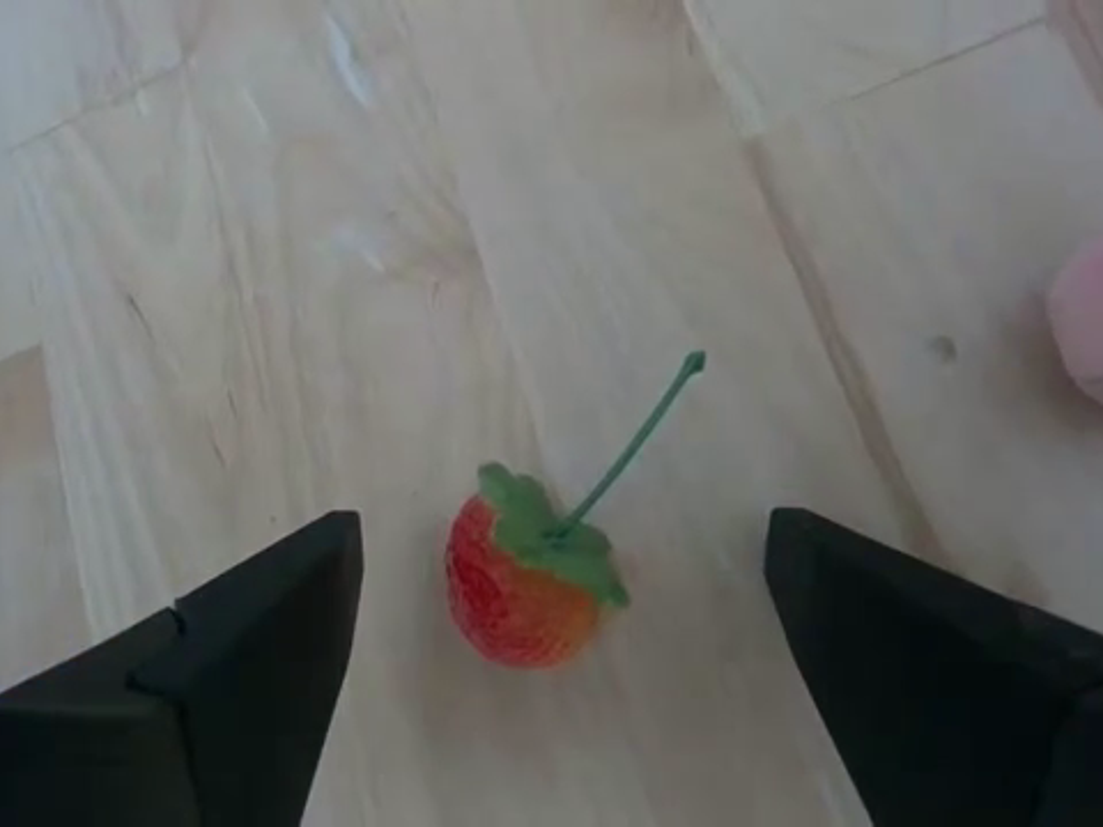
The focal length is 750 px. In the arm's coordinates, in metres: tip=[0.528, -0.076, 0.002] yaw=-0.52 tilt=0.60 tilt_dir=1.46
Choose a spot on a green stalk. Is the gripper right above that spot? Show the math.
Green stalk: pixel (633, 449)
Going straight down, the gripper lands at: (570, 549)
Gap right in the picture ≈ 0.010 m
Gap up in the picture ≈ 0.015 m
Picture right, in the arm's axes = (cos(yaw), sin(yaw)) = (cos(-0.52), sin(-0.52)) = (0.868, -0.497)
Picture up, in the arm's axes = (-sin(yaw), cos(yaw)) = (0.497, 0.868)
Move = gap right · picture right + gap up · picture up = 0.010 · (0.868, -0.497) + 0.015 · (0.497, 0.868) = (0.016, 0.008) m
Target = tip + move = (0.528, -0.076) + (0.016, 0.008) = (0.544, -0.068) m
Length of the move = √(0.016² + 0.008²) = 0.018 m
Lined up (within 0.02 m)? 0.018 < 0.02, so yes
